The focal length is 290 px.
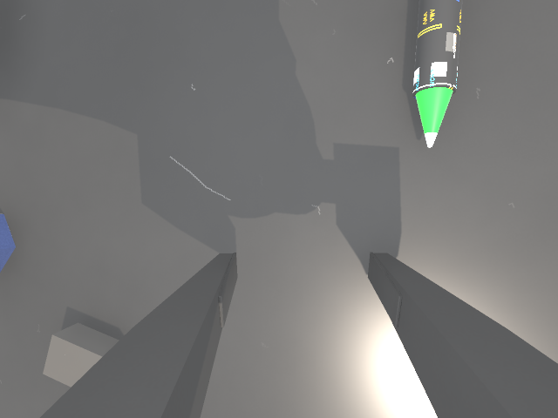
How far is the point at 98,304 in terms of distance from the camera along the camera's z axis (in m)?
0.171

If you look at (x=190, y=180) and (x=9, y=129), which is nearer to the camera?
(x=190, y=180)

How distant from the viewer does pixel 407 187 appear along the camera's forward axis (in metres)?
0.139

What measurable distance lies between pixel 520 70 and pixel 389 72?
0.182 feet

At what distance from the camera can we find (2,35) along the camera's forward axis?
181mm

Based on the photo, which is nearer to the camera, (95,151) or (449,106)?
(449,106)

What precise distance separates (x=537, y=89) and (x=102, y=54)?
8.74 inches

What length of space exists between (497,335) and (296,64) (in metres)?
0.137

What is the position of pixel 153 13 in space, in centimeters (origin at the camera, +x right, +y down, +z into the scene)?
(-6.9, -10.8, 16.2)

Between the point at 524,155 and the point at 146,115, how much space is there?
0.620 feet

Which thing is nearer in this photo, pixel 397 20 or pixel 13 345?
pixel 397 20

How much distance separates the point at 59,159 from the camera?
0.572ft

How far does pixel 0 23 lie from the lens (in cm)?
18.1

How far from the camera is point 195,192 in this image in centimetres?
15.9

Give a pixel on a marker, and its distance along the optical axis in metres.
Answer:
[436, 61], 0.121 metres

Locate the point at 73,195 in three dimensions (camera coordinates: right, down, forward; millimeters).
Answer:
(-122, -8, 173)

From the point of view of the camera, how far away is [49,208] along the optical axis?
17.6 centimetres

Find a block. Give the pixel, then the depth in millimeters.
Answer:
(75, 353), 155 millimeters

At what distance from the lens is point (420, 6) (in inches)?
5.01
